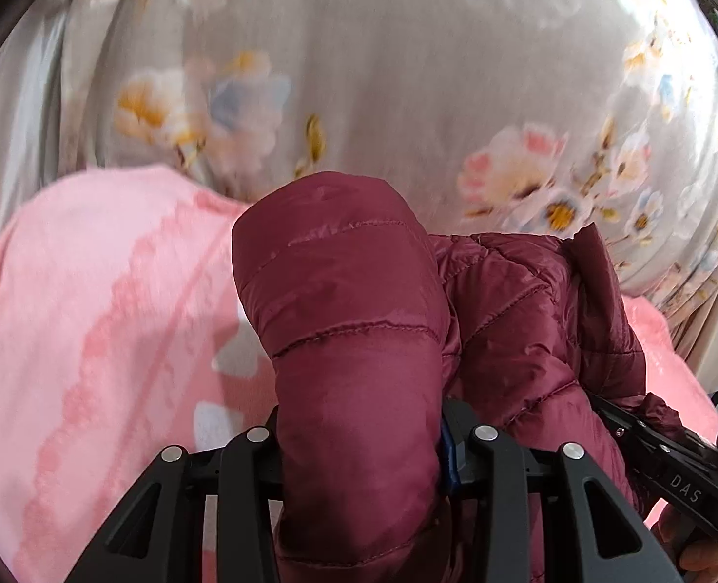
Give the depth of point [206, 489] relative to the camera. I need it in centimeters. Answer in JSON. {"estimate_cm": 6.3}
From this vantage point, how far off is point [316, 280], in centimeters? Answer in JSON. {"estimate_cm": 9.2}
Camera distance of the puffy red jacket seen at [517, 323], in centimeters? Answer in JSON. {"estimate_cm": 14.5}
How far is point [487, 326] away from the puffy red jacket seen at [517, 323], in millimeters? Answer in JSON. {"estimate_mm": 18}
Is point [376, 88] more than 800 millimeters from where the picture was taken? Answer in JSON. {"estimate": false}
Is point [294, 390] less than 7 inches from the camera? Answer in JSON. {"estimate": true}
